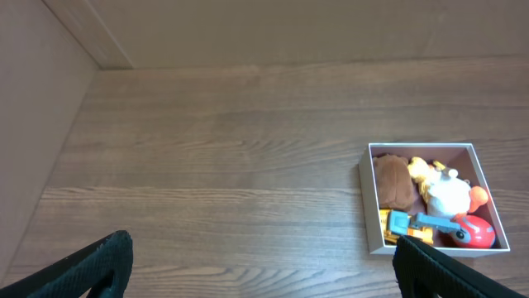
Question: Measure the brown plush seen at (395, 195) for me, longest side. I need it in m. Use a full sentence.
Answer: In the real world, the longest dimension of the brown plush seen at (395, 195) is about 0.103 m.

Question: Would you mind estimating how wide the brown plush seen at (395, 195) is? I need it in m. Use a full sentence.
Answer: The brown plush seen at (395, 195) has a width of 0.063 m.

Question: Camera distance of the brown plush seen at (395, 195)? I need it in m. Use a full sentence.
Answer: In camera coordinates, the brown plush seen at (395, 195) has a depth of 0.480 m.

